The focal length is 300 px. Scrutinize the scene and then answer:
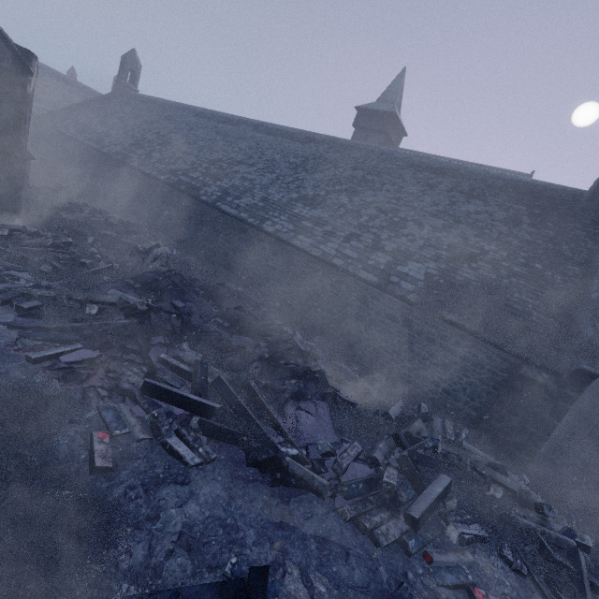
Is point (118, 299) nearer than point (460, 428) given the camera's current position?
Yes

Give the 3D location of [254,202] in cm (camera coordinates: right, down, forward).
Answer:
(-220, -469, 1450)

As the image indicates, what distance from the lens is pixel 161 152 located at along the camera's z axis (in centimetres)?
2014

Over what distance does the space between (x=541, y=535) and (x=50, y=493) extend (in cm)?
769

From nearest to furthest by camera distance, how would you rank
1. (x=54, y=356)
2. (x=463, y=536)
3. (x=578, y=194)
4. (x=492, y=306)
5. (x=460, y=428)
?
(x=463, y=536)
(x=54, y=356)
(x=460, y=428)
(x=492, y=306)
(x=578, y=194)

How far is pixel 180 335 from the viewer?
22.4ft

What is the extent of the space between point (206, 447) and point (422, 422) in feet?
16.4

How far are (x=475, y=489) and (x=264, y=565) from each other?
186 inches

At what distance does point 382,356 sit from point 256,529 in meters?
7.20

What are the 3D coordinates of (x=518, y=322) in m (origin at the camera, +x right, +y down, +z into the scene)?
(6.06, 0.63, 8.27)

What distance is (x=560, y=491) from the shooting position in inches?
283

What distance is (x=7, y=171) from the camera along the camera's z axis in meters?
9.88

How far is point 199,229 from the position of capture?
1565cm

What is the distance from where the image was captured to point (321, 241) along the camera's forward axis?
12016 mm

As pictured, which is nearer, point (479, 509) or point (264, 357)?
point (479, 509)

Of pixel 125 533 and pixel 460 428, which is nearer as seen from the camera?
pixel 125 533

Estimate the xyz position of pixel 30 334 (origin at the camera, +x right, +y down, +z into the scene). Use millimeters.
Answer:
(-5043, 658, 5613)

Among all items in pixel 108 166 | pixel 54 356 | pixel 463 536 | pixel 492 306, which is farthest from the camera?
pixel 108 166

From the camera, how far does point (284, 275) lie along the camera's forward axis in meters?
12.6

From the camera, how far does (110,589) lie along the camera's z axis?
2.92 m

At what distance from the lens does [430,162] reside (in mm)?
15219

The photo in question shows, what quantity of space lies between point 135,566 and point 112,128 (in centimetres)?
3033

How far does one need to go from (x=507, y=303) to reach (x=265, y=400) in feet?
25.8
